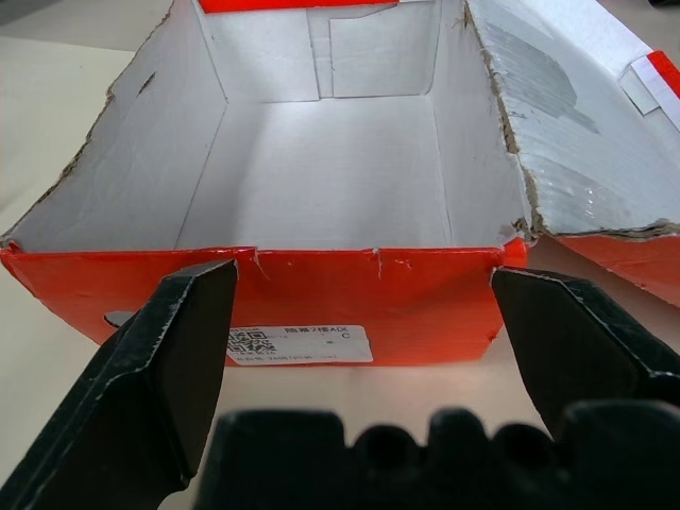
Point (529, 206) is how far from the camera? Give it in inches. Roughly 4.3in.
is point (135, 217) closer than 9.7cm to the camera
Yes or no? no
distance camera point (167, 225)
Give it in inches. Roughly 7.9in.
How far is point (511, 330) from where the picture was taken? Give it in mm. That's 93mm.
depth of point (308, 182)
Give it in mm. Somewhere near 244mm.
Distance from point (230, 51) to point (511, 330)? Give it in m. 0.252m
